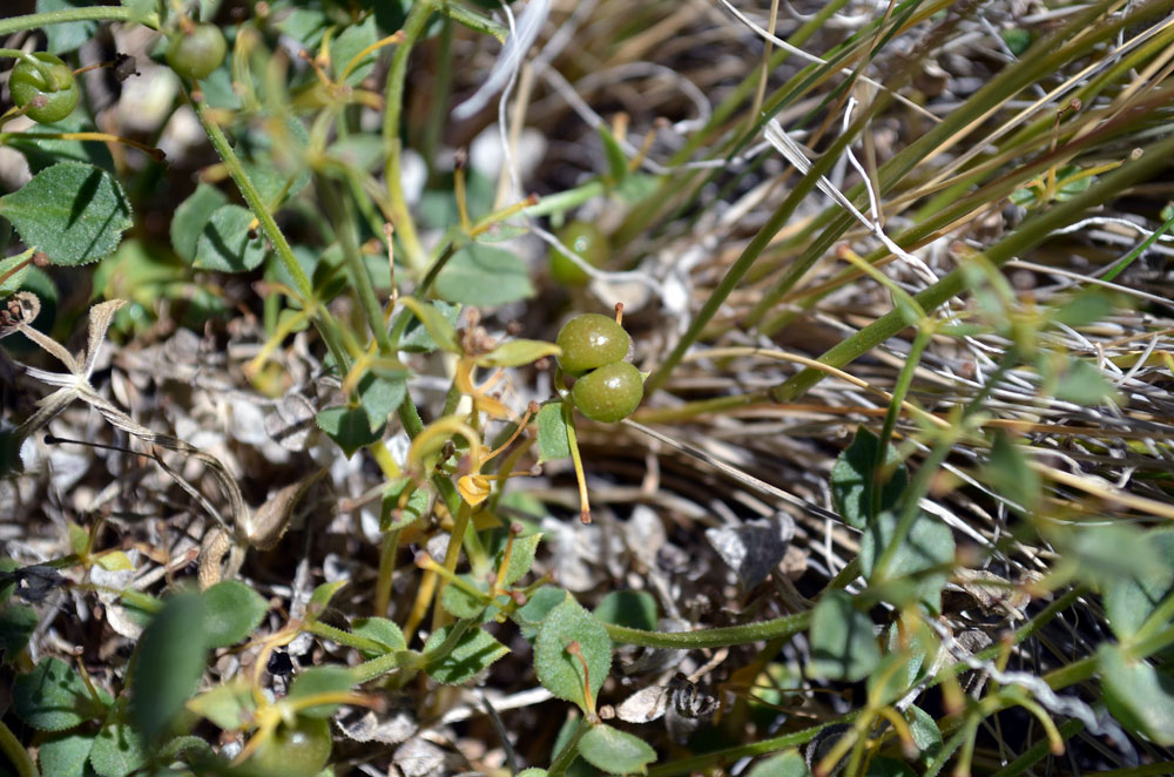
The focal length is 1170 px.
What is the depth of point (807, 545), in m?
0.14
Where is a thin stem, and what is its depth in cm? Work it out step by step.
Location: (714, 634)
Edge pixels: (613, 641), (810, 622)
Apparent size = √((810 − 613)² + (641 − 622)²) = 198 px
True size ≈ 1.7 cm
Depth = focal length × true size ÷ apparent size = 1170 × 1.7 ÷ 198 = 10.0 cm
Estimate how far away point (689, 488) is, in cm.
14.8
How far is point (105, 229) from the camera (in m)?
0.12
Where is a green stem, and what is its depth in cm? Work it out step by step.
Location: (274, 235)
Edge pixels: (194, 101), (346, 366)
Apparent size = √((346 − 194)² + (366 − 101)²) = 305 px
True size ≈ 2.8 cm
Depth = focal length × true size ÷ apparent size = 1170 × 2.8 ÷ 305 = 10.7 cm
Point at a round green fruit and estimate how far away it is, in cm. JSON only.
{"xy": [591, 343], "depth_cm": 10.1}
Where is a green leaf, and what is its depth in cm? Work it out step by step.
Location: (167, 664)
Edge pixels: (147, 738), (188, 594)
Apparent size = √((188 − 147)² + (738 − 594)²) = 150 px
True size ≈ 1.1 cm
Depth = focal length × true size ÷ apparent size = 1170 × 1.1 ÷ 150 = 8.6 cm
